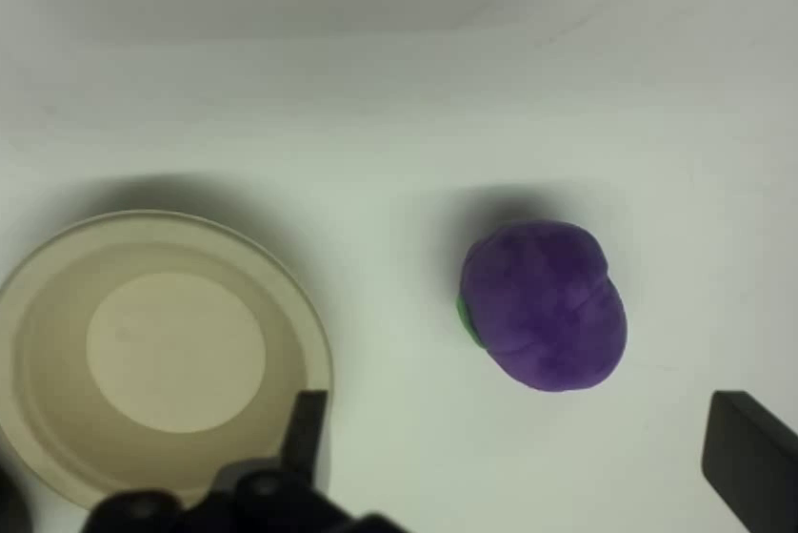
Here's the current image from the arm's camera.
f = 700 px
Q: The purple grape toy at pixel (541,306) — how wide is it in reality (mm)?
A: Approx. 64 mm.
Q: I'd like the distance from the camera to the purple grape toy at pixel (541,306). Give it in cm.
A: Approx. 29.1 cm.
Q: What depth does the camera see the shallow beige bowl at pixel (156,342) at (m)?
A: Approx. 0.349 m.
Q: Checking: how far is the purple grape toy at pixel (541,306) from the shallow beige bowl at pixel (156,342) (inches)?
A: Approx. 7.4 in.
